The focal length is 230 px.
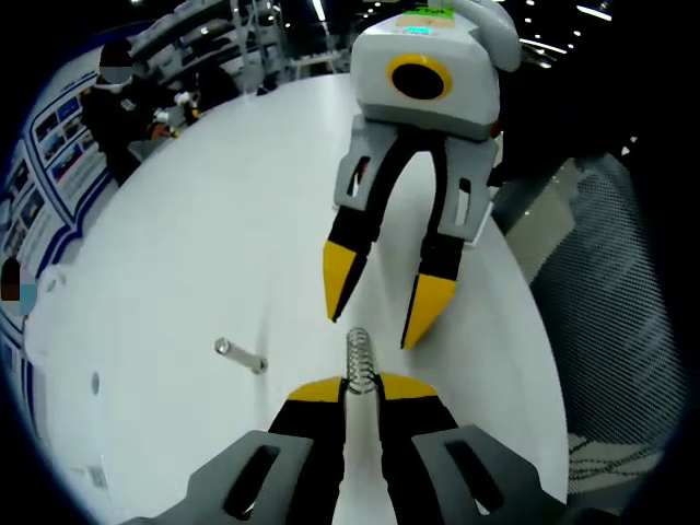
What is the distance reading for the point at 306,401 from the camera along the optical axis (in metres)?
0.08

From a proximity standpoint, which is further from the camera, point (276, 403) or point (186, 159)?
point (186, 159)

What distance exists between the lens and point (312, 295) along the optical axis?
211 millimetres

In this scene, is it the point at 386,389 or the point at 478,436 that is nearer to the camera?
the point at 478,436

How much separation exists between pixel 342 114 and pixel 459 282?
20.40 inches

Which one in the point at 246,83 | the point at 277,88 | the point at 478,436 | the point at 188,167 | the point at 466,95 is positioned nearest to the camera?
the point at 478,436

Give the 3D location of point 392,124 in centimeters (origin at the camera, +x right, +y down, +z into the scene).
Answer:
(2.2, -8.6, 11.8)

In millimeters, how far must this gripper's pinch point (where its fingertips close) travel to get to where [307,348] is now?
80

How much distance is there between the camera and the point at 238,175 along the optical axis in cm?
36.3

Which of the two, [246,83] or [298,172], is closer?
[298,172]

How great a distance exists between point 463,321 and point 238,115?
997mm

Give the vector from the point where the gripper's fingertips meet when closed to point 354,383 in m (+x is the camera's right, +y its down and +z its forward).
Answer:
(-0.004, 0.006, 0.004)

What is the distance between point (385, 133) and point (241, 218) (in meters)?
0.24

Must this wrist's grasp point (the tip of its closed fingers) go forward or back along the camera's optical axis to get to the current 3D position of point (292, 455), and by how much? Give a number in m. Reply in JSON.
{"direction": "back", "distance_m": 0.070}

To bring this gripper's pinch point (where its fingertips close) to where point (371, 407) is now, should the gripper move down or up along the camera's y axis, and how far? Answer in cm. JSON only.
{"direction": "down", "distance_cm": 4.6}

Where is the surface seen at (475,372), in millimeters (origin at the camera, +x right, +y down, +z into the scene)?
(97, 85, 157)

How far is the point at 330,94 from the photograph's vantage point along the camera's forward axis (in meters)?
0.67

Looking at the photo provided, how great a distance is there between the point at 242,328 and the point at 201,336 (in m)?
0.05

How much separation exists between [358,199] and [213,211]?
11.35 inches

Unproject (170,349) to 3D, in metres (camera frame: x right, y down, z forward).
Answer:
(-0.203, 0.089, 0.183)

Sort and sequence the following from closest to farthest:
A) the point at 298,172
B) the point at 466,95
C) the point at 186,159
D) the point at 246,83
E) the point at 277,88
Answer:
the point at 466,95 → the point at 298,172 → the point at 186,159 → the point at 277,88 → the point at 246,83

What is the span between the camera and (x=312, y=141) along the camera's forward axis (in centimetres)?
40.6

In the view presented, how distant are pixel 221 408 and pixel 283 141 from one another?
0.48m

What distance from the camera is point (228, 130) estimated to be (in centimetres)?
57.5

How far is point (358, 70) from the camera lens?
0.259 ft

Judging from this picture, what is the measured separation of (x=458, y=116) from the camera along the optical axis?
8.5 cm

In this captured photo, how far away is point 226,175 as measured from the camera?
37.1 centimetres
